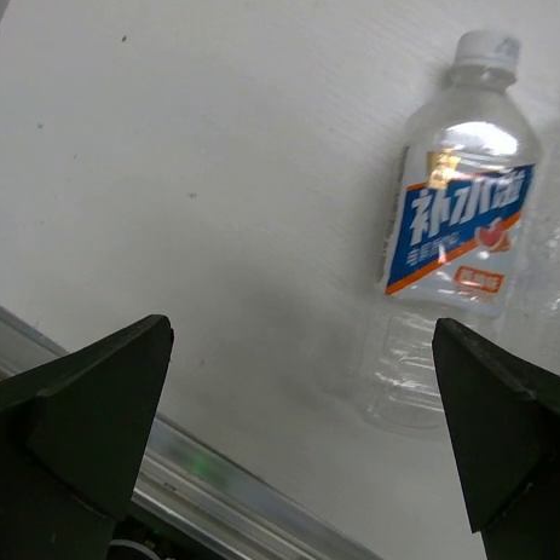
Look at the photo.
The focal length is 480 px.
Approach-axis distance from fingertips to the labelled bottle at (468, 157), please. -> 9 centimetres
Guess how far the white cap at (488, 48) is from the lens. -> 21 centimetres
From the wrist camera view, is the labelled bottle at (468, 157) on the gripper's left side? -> no
